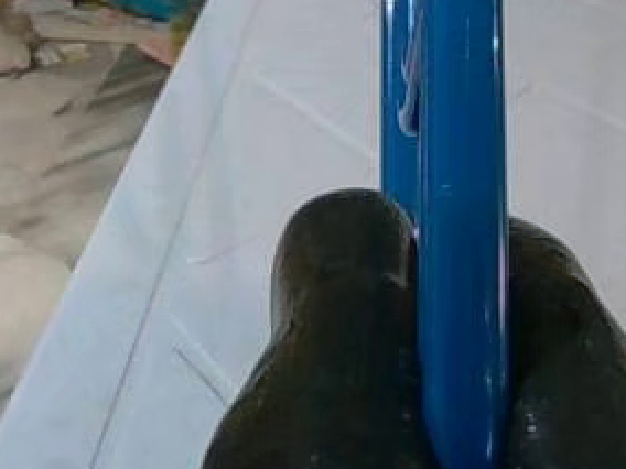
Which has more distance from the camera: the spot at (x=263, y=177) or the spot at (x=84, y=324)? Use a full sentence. Depth comparison of the spot at (x=84, y=324) and the spot at (x=263, y=177): the farther is the spot at (x=263, y=177).
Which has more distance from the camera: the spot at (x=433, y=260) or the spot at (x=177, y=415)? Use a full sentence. Depth comparison of the spot at (x=177, y=415) and the spot at (x=433, y=260): the farther is the spot at (x=177, y=415).
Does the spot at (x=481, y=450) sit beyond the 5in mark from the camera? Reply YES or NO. NO
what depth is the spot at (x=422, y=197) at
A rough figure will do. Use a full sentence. From the viewpoint of this photo, the spot at (x=422, y=197) is 3in away.
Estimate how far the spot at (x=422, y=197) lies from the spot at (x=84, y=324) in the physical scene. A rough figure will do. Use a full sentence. distance from the spot at (x=84, y=324) to the spot at (x=422, y=197) is roughly 9in
